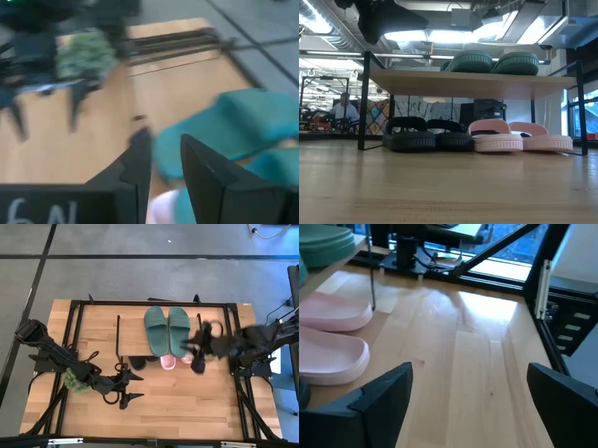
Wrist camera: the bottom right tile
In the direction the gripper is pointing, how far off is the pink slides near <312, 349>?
19.7 cm

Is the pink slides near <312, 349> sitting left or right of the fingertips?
left

